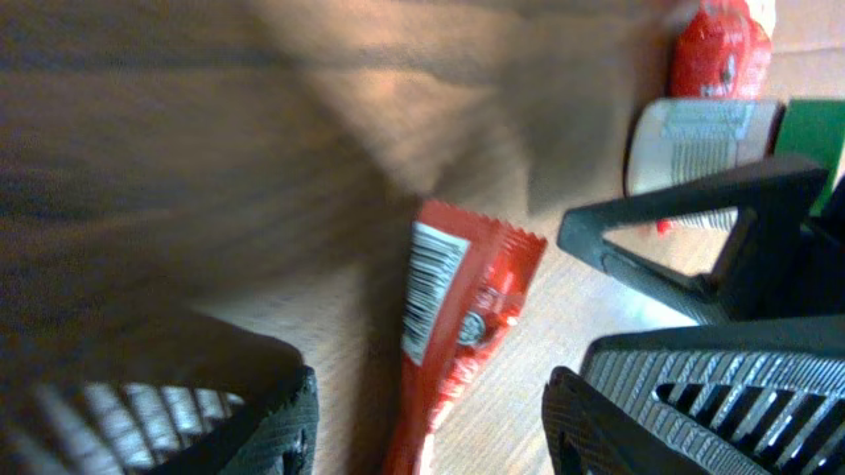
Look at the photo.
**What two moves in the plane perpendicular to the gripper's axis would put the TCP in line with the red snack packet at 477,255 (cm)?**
1.3 cm to the right, 2.5 cm up

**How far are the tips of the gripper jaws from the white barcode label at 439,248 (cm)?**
3.3 cm

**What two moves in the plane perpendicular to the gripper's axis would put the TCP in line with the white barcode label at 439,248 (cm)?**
0.4 cm to the right, 2.3 cm up

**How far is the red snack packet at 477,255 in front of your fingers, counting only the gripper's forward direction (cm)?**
1.7 cm

